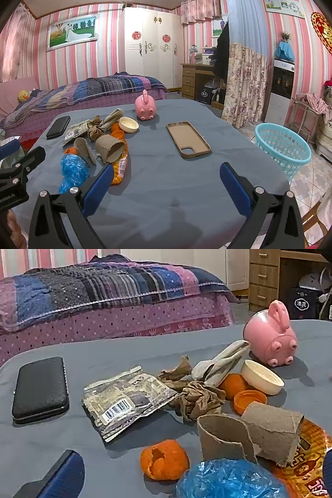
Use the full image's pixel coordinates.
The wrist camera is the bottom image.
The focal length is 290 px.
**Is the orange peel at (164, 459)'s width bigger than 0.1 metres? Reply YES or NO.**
NO

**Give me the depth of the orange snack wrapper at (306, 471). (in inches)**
9.2 inches

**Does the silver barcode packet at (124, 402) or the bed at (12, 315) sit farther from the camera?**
The bed

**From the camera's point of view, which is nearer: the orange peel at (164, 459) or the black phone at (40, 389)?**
The orange peel

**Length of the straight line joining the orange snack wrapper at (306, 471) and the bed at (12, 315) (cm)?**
113.4 centimetres

